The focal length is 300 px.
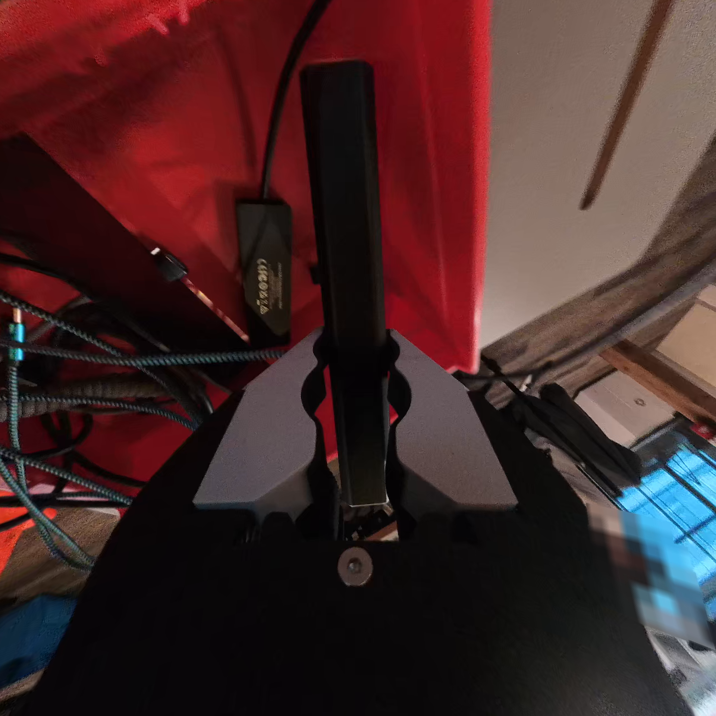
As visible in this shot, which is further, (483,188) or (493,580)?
(483,188)

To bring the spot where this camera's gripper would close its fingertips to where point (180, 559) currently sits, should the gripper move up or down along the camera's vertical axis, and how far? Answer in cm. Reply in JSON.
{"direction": "down", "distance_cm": 5.0}

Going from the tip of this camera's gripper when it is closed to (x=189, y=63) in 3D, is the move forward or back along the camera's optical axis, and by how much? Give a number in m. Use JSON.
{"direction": "back", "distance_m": 0.023}

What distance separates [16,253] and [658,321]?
14.790ft

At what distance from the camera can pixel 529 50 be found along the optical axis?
18.9 centimetres

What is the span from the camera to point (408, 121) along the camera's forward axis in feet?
0.411

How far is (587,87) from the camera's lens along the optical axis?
223mm

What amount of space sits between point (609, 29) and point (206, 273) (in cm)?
31.3

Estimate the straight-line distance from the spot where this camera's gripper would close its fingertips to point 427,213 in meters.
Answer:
0.070

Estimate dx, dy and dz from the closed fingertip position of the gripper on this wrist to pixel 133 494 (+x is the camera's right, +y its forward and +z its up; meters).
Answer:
(-0.161, 0.062, -0.112)

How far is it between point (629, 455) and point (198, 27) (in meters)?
2.090

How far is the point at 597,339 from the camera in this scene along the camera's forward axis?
2732mm

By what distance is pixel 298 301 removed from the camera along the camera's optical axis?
23.9 cm

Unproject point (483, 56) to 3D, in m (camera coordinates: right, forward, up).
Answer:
(0.037, 0.088, 0.088)

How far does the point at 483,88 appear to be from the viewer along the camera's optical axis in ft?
0.308

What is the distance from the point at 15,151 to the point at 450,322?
0.224 metres

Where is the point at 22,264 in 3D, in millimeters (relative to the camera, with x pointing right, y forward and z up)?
(-155, 139, 43)

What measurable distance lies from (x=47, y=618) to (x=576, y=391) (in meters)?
4.871

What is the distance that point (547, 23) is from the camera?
0.600ft

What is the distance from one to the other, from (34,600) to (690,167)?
9.766 feet

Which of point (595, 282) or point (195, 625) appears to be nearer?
point (195, 625)

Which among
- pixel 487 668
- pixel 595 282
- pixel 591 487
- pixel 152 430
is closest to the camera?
pixel 487 668

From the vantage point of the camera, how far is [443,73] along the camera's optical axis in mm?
99

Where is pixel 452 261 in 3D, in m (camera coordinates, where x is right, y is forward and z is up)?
(0.050, 0.160, 0.051)

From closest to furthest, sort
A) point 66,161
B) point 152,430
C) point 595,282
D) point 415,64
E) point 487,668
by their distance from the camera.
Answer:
point 487,668
point 415,64
point 66,161
point 152,430
point 595,282

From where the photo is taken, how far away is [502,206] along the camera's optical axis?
0.868 feet

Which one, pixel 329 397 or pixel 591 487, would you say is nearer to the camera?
pixel 329 397
